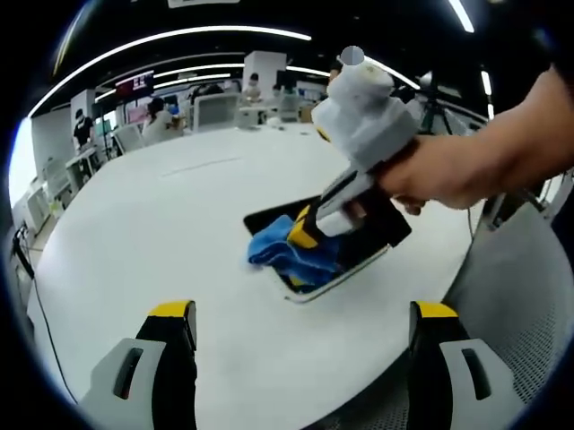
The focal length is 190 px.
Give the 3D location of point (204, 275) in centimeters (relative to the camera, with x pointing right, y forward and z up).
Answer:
(-11.0, 19.9, -6.6)

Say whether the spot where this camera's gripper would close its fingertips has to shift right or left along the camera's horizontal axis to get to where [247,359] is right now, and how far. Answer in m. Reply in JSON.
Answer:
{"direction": "left", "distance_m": 0.041}

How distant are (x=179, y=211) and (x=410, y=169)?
0.346 m

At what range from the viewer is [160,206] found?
0.308m

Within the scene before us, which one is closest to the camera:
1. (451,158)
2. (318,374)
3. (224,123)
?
(451,158)

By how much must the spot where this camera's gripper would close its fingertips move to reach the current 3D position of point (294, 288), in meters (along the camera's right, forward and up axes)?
(0.000, 0.070, -0.023)

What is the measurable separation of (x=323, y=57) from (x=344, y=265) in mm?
6950

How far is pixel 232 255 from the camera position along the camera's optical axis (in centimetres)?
23.0

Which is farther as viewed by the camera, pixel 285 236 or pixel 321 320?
pixel 285 236

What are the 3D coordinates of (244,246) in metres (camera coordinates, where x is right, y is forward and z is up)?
(-0.070, 0.245, -0.037)

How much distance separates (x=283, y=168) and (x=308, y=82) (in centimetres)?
619.8

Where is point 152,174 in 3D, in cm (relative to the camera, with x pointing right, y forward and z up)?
(-43.6, 44.3, 13.7)

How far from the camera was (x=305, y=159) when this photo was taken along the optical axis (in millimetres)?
555

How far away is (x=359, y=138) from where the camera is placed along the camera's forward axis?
119mm

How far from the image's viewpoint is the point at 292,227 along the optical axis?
0.766ft

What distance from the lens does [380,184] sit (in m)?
0.134

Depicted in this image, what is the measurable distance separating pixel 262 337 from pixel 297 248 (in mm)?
103

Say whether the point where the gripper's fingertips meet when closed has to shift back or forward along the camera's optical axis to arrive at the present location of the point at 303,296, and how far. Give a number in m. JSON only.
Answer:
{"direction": "forward", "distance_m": 0.062}

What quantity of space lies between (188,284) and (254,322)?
9.1 cm

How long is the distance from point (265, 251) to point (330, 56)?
6.995m

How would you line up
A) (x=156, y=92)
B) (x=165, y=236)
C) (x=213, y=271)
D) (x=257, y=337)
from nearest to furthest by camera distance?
1. (x=257, y=337)
2. (x=213, y=271)
3. (x=165, y=236)
4. (x=156, y=92)

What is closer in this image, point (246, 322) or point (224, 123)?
point (246, 322)

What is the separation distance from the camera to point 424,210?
359 mm

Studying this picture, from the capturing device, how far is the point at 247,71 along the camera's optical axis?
4487 mm

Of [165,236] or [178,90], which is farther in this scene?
[178,90]

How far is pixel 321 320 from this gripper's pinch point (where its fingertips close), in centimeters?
7.2

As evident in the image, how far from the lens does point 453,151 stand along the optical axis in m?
0.099
